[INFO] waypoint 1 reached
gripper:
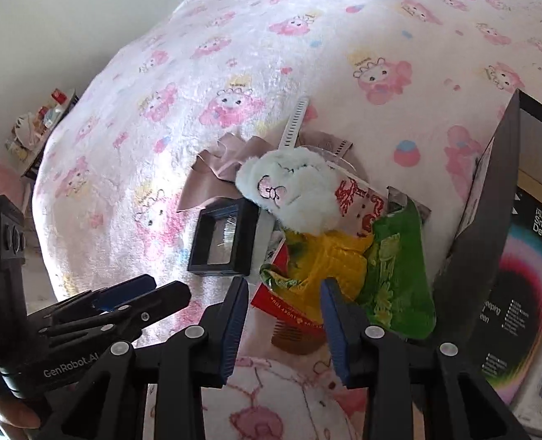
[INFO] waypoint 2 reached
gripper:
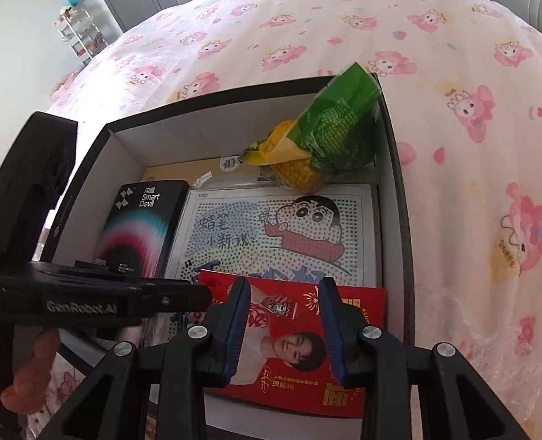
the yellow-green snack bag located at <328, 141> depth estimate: 156 mm
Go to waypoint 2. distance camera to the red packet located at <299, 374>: 144 mm
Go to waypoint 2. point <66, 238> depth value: 203 mm
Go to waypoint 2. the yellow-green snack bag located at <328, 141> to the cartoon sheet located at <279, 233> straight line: 78 mm
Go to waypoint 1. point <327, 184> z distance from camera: 181 mm
